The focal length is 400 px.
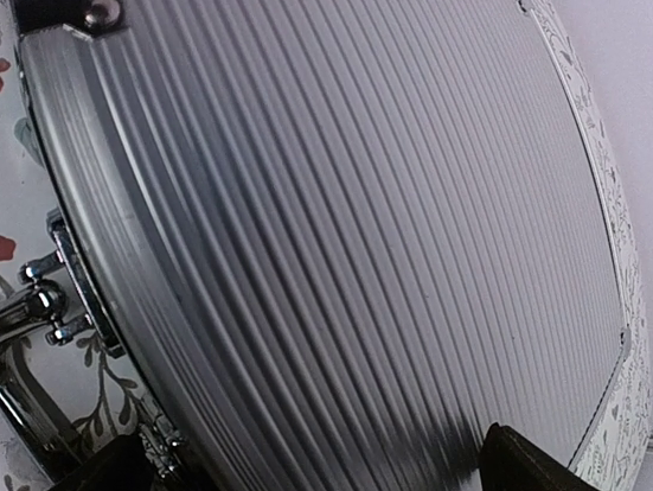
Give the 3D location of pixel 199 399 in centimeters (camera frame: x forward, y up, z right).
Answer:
(5.6, -2.3, -1.9)

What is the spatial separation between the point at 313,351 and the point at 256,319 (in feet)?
0.04

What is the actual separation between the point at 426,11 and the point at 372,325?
0.288 feet

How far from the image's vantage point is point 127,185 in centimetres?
5.3

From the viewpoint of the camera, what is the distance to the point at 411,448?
7.9cm

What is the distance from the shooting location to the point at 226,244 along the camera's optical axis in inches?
2.41

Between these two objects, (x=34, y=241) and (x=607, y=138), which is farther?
(x=607, y=138)

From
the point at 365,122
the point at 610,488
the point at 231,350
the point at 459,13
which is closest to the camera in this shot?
the point at 231,350

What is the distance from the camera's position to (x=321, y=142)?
0.07 m

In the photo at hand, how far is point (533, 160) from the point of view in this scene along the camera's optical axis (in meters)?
0.12

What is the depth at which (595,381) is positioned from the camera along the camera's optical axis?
0.479ft

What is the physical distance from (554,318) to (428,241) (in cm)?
7.0

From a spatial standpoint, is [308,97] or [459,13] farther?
[459,13]

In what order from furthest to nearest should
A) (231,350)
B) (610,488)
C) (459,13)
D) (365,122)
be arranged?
(610,488) → (459,13) → (365,122) → (231,350)

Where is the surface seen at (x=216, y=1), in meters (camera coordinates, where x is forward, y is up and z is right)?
(0.064, 0.045, -0.020)

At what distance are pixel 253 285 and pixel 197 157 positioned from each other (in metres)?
0.02

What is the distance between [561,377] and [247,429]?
117 mm

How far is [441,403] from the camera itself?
0.09 meters

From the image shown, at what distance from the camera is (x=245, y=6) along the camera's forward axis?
67 millimetres

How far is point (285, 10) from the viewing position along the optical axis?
0.07 metres

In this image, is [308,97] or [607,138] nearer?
[308,97]

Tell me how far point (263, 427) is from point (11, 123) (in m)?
0.11

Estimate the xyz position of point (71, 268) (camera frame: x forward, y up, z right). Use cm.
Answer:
(7.3, -0.5, -5.3)
